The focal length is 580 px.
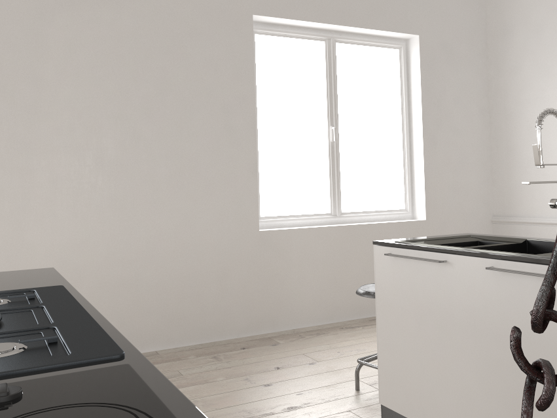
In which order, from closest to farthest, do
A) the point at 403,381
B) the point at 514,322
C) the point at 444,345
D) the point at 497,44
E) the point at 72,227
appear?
the point at 514,322 → the point at 444,345 → the point at 403,381 → the point at 72,227 → the point at 497,44

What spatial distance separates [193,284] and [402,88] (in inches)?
110

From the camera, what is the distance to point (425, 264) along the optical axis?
8.20 feet

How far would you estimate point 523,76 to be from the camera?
5.47 m

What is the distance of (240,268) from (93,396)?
3903mm

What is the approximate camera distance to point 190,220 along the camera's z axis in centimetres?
444

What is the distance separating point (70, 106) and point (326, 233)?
2305 mm

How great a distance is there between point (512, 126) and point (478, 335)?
3.91 meters

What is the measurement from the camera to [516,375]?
2.10m

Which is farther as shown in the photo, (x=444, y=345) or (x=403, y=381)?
(x=403, y=381)

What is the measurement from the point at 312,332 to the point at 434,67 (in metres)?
2.80

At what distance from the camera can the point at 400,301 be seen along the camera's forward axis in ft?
8.74

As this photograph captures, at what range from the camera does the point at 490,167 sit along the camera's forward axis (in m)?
5.88

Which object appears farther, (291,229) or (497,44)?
(497,44)

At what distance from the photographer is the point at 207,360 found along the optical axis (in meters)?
4.04

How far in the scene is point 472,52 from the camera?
18.9 ft

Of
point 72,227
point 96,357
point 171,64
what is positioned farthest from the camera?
point 171,64

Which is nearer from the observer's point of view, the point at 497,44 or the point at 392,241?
the point at 392,241

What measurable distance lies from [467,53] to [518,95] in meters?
0.65

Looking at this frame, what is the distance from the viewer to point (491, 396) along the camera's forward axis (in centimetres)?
221

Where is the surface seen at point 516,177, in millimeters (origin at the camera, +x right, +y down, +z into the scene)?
(2321, -307, 5618)

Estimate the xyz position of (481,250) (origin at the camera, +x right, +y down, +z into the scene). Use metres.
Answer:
(0.79, 0.16, 2.26)

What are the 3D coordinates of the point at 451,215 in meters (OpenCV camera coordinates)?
(1.69, 0.06, 5.64)
